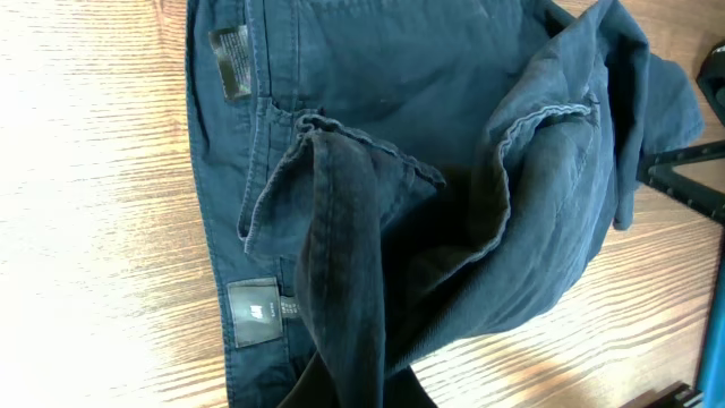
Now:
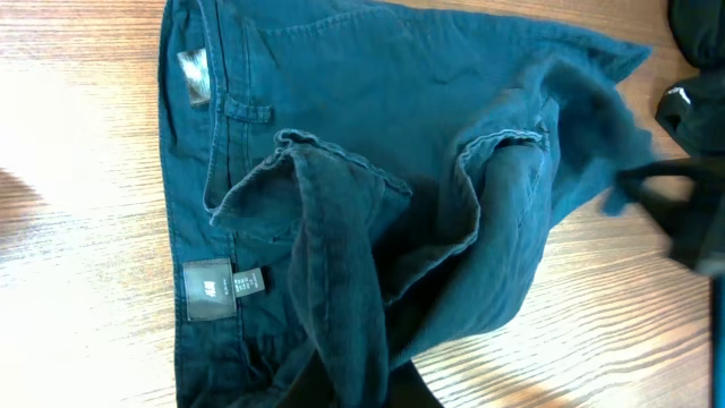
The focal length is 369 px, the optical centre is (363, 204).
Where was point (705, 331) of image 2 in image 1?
[704, 307]
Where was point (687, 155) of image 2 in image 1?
[720, 124]
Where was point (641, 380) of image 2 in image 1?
[638, 355]
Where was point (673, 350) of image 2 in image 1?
[671, 326]
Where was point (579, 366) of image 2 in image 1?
[582, 344]
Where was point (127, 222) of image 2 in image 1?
[80, 189]
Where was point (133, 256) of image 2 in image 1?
[90, 231]
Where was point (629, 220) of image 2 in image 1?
[649, 194]
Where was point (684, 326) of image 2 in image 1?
[686, 303]
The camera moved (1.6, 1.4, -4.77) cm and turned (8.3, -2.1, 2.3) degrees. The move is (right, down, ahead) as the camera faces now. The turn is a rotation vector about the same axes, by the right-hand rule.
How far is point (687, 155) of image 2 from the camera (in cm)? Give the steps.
Same point in image 1: (720, 124)
Lens distortion: small
Corrected for the turn = (720, 124) rotated by (-8.3, 2.1, -2.3) degrees = (736, 162)
Shift in x = 736 - 687 = 49 px
Pixels from centre = 736 - 363 = 373 px
Depth = (focal length * move right - pixels from centre * move ahead) / shift = (369 * 1.6 - 373 * (-4.77)) / 49 = (590.4 - (-1779.21)) / 49 = 2369.61 / 49 = 48.4 cm
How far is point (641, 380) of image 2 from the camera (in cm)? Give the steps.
Same point in image 1: (638, 355)
Lens distortion: small
Corrected for the turn = (638, 355) rotated by (-8.3, 2.1, -2.3) degrees = (689, 415)
Shift in x = 689 - 641 = 48 px
Pixels from centre = 689 - 363 = 326 px
Depth = (focal length * move right - pixels from centre * move ahead) / shift = (369 * 1.6 - 326 * (-4.77)) / 48 = (590.4 - (-1555.02)) / 48 = 2145.42 / 48 = 44.7 cm
